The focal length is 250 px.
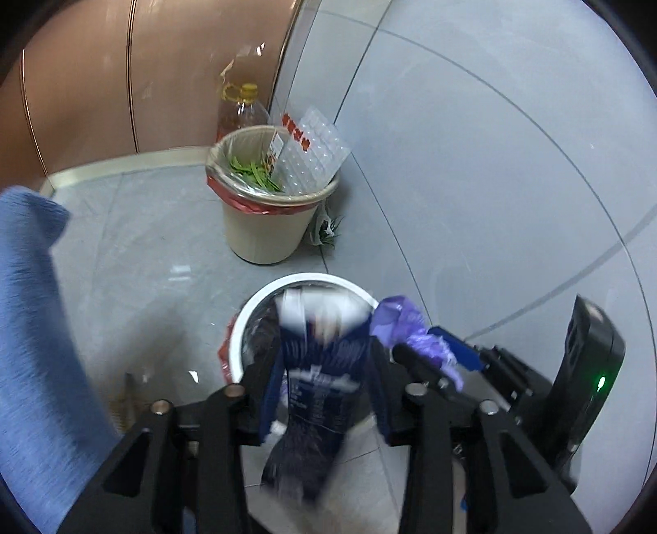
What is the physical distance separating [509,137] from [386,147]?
0.25 m

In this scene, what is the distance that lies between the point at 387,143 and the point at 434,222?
18.6 centimetres

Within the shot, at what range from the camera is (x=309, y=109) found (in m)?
0.49

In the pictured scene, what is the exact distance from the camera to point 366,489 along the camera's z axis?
1.446 ft

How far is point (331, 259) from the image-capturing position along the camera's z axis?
2.253 ft

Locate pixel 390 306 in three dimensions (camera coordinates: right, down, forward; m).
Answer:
(0.044, 0.020, 0.166)

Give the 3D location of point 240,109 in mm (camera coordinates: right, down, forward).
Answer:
(-228, -447, 543)

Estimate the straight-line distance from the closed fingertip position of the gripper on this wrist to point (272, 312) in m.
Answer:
0.25

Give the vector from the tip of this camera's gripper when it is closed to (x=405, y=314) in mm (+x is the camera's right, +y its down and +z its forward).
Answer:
(56, -8, 36)

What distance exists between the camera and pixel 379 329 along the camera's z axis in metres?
0.17

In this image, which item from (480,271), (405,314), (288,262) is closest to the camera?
(405,314)

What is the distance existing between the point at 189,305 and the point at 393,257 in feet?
1.57

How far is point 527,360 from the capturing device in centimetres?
20.9

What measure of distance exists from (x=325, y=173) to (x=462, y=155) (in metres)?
0.28

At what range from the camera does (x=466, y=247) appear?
0.29m

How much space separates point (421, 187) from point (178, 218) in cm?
65.8

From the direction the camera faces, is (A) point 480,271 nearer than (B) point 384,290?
Yes

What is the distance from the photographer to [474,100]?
0.23m

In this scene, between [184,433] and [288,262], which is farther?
[288,262]

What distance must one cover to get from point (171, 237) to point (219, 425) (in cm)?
70.5

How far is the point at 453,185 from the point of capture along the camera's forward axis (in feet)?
0.98

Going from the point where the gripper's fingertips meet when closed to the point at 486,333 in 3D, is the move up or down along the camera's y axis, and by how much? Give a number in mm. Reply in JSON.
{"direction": "down", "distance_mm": 38}

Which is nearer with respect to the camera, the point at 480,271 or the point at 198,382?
the point at 480,271

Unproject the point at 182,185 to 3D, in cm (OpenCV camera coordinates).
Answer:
(-47.6, -30.7, 71.2)

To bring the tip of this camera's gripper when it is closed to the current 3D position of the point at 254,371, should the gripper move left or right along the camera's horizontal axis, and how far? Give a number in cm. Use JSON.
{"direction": "left", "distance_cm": 2.6}

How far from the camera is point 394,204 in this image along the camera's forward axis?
42.3 cm

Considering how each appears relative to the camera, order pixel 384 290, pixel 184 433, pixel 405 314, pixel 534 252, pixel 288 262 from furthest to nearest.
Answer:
1. pixel 288 262
2. pixel 384 290
3. pixel 534 252
4. pixel 405 314
5. pixel 184 433
